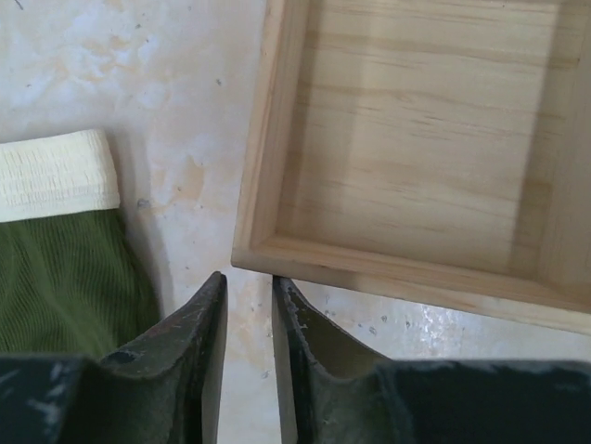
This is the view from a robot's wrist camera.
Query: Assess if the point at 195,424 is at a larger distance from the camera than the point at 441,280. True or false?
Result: false
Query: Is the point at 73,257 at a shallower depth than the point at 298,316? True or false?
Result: false
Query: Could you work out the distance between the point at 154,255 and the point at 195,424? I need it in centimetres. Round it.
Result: 12 centimeters
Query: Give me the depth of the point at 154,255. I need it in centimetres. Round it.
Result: 19 centimeters
